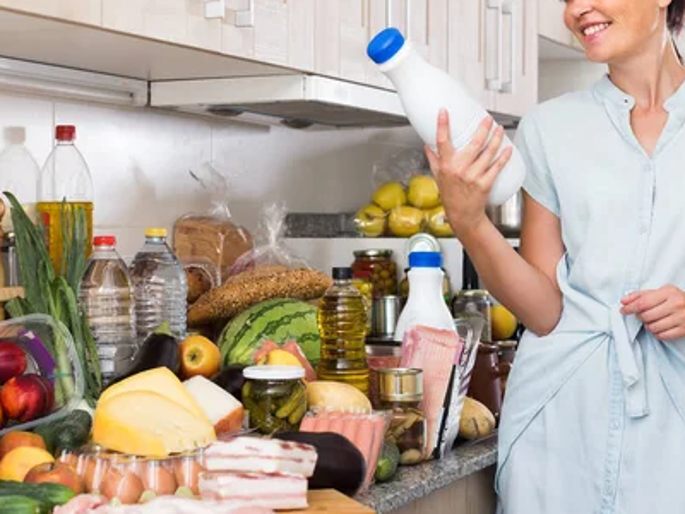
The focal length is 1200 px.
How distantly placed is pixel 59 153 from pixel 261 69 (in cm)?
37

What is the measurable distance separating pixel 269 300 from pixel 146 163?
382 millimetres

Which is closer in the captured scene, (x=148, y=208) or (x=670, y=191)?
(x=670, y=191)

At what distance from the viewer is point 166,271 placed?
83.3 inches

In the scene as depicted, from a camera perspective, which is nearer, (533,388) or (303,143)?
(533,388)

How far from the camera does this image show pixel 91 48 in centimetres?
180

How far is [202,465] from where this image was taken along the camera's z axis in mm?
1467

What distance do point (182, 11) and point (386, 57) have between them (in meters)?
0.43

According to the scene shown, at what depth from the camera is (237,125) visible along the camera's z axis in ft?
8.75

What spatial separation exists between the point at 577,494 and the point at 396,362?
370 mm

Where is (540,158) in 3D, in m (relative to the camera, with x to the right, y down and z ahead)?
(0.32, -0.16, 1.97)

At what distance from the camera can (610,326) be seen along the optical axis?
186 cm

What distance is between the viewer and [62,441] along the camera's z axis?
1.60 metres

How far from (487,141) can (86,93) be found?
2.83 ft

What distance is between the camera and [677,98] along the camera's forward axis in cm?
191

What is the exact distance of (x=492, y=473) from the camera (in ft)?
7.03

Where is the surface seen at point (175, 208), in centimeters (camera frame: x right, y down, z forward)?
(-34, -10, 243)

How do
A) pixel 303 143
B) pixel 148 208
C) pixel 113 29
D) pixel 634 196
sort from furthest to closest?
1. pixel 303 143
2. pixel 148 208
3. pixel 634 196
4. pixel 113 29

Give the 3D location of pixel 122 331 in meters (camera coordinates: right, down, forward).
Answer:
(-0.36, 0.12, 1.96)

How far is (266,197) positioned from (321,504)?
146 centimetres

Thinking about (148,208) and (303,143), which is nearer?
(148,208)

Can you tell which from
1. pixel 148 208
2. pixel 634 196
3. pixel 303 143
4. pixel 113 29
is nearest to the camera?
pixel 113 29

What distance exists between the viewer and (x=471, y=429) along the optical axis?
2128 millimetres
